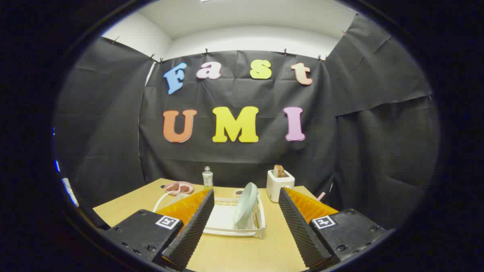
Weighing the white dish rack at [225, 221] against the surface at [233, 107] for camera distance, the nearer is the white dish rack at [225, 221].
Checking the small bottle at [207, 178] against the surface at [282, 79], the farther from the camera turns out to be the surface at [282, 79].
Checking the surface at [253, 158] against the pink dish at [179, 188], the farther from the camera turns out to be the surface at [253, 158].
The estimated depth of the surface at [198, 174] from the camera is 96.6 centimeters.
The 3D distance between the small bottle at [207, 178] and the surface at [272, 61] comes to 124.0 centimeters.
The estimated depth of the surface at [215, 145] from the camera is 98.5 centimeters.
